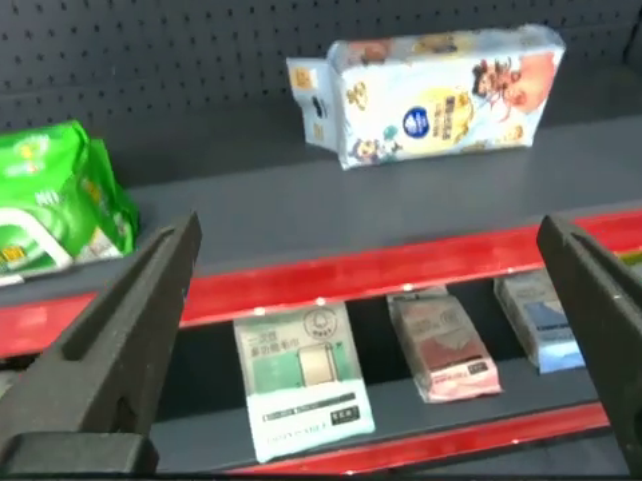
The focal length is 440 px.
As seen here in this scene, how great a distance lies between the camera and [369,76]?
0.39 metres

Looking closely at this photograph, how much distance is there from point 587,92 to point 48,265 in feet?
2.08

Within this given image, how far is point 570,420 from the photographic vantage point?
67.6cm

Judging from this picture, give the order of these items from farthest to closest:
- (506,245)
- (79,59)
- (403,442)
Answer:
1. (403,442)
2. (79,59)
3. (506,245)

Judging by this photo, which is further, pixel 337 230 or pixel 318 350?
pixel 318 350

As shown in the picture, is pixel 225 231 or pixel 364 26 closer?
pixel 225 231

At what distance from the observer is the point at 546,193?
0.40 meters

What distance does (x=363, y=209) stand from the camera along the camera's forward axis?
1.354ft

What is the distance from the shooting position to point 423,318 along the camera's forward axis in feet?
2.50

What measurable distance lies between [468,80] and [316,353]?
18.46 inches

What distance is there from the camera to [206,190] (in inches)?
18.27

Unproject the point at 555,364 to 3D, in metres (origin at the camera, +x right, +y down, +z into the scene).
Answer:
(0.387, 0.204, 0.700)

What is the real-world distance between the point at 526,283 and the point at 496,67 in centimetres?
52.5

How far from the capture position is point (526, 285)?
80.1cm

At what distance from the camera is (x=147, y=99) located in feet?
1.91

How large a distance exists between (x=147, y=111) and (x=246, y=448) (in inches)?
20.50

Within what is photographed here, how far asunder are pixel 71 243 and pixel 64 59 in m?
0.29

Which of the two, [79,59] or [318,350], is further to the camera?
[318,350]

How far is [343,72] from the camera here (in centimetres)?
38.9

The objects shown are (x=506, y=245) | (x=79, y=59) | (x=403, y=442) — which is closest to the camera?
(x=506, y=245)

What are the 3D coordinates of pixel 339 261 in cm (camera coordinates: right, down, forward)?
(1.5, 1.8, 36.9)

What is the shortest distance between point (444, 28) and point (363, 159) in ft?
0.84

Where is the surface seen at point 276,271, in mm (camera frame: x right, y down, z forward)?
(-38, 27, 371)
